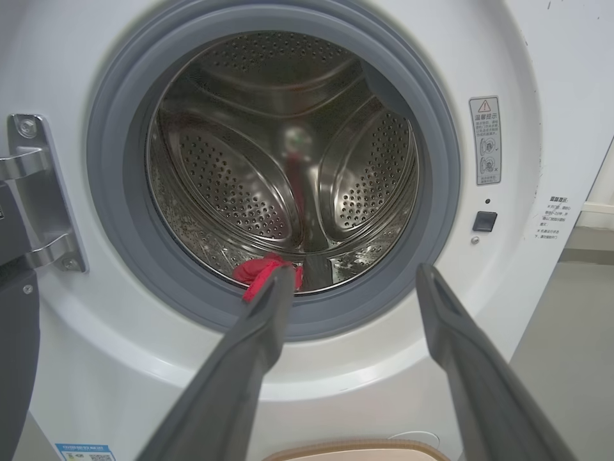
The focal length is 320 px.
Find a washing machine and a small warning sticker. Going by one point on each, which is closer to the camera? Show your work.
Washing machine: at (366, 138), depth ≈ 54.2 cm
Small warning sticker: at (485, 116), depth ≈ 27.1 cm
Comparison: 27.1 < 54.2
Answer: small warning sticker
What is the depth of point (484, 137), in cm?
28.1
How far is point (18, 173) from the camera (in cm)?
21.5
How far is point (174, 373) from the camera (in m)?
0.338
